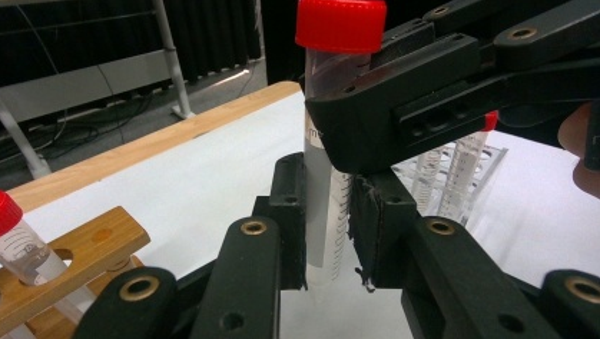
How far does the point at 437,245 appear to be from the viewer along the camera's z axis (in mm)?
63

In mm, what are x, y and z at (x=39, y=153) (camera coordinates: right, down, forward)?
(-1295, -79, 1530)

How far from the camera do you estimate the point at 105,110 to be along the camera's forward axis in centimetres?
191.5

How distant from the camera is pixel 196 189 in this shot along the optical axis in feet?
1.101

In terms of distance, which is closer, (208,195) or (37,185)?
(208,195)

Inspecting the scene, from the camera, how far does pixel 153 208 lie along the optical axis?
1.028 ft

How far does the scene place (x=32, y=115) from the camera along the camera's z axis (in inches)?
52.74

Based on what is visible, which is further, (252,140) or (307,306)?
(252,140)

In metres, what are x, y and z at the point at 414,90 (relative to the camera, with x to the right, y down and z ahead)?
(0.024, -0.016, 0.065)

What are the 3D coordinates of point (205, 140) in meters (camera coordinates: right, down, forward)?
(-0.127, -0.039, 0.419)

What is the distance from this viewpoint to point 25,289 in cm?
14.5

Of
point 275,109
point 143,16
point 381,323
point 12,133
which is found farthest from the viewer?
point 143,16

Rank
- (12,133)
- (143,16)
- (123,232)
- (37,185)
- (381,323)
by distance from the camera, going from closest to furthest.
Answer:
(123,232) → (381,323) → (37,185) → (12,133) → (143,16)

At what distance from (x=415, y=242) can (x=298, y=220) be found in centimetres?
2.7

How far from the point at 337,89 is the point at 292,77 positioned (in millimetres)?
1507

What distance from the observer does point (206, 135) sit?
431 mm

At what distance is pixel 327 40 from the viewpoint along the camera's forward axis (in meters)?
0.065

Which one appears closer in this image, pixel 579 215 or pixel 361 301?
pixel 361 301

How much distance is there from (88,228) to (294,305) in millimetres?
143

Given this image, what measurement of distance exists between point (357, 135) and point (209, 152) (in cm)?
34.7

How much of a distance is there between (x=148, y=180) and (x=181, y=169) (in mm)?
37

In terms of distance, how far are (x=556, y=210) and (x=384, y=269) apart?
31.9 cm

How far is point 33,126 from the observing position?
5.588 ft
